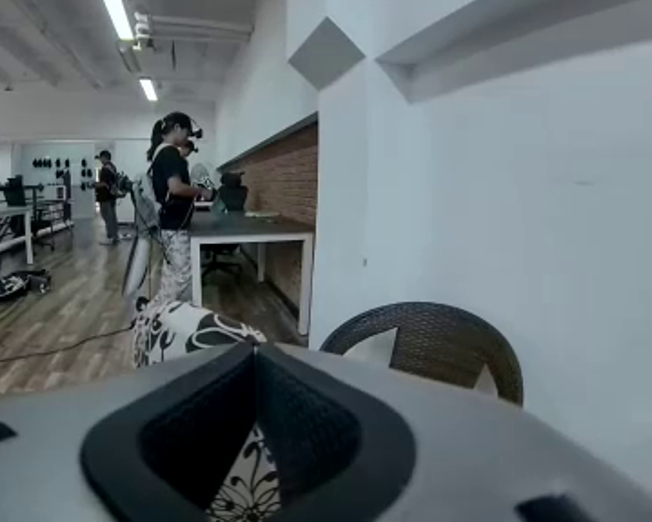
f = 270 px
How much distance lies between the spot at pixel column 233, row 301 and the spot at pixel column 57, row 324, point to point (m)?
Answer: I'd say 1.46 m.
How far do you reckon the spot at pixel column 264, row 206 is from the spot at pixel column 302, row 88 (m)?
Answer: The distance is about 1.53 m.
For this image, determine the depth of the spot at pixel column 129, row 317. Use m.
Answer: About 1.76 m from the camera.
Which is the more distant of the spot at pixel column 233, row 301 and the spot at pixel column 264, row 206?
Answer: The spot at pixel column 264, row 206 is further away.
Depth of the spot at pixel column 262, row 177 minus depth of the spot at pixel column 302, row 88 (m)?
Answer: The gap is 1.33 m.
Looking at this photo, what's the depth of the spot at pixel column 106, row 262 (m)?
Answer: Depth: 2.79 m.
